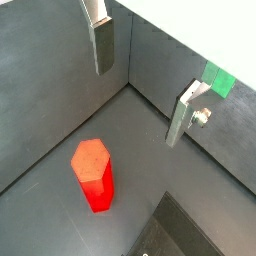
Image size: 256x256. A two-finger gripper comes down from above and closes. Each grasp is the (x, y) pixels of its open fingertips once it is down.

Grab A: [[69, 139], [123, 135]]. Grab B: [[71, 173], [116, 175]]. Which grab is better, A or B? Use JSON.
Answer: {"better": "B", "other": "misses"}

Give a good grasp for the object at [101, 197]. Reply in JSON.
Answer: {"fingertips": [[70, 185], [117, 161]]}

